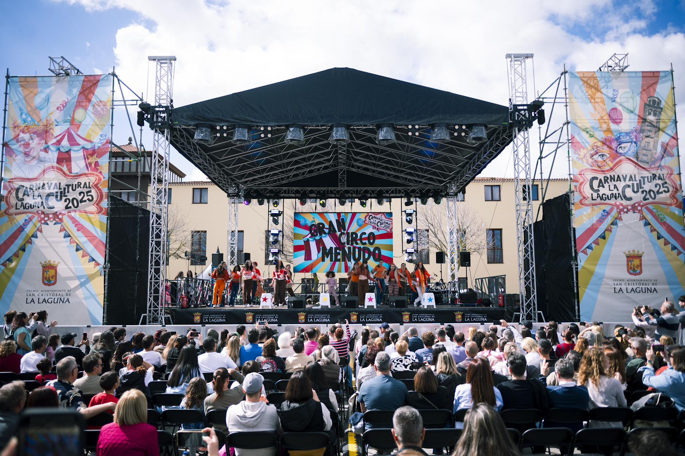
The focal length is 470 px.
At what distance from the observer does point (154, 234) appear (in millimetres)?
12836

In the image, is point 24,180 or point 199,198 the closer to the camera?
point 24,180

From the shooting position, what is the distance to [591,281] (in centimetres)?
1261

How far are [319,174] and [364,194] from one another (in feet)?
7.24

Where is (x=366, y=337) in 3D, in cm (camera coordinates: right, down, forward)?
(38, 176, 748)

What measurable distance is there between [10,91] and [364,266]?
38.8ft

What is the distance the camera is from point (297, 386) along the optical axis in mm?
3754

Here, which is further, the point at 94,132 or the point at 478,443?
the point at 94,132

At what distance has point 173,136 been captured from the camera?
13609 millimetres

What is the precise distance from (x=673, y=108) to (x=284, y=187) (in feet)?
43.2

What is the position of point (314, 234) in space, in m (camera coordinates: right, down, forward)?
(-1.18, 0.28, 19.45)

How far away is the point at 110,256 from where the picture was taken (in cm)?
1269

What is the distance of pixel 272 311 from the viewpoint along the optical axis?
44.7 feet

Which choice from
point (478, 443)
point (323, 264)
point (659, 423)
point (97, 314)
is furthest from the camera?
point (323, 264)

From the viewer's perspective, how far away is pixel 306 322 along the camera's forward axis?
13602 mm

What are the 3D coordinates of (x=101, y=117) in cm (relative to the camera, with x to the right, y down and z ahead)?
(-664, -305, 1288)

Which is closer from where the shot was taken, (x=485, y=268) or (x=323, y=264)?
(x=323, y=264)

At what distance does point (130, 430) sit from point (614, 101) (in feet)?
47.4

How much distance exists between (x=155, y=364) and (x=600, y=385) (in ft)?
17.0

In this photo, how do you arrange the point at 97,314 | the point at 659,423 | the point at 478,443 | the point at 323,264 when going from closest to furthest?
1. the point at 478,443
2. the point at 659,423
3. the point at 97,314
4. the point at 323,264

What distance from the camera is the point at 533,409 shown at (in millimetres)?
3957

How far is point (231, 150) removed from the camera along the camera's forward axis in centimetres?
1573

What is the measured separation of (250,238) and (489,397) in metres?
29.5
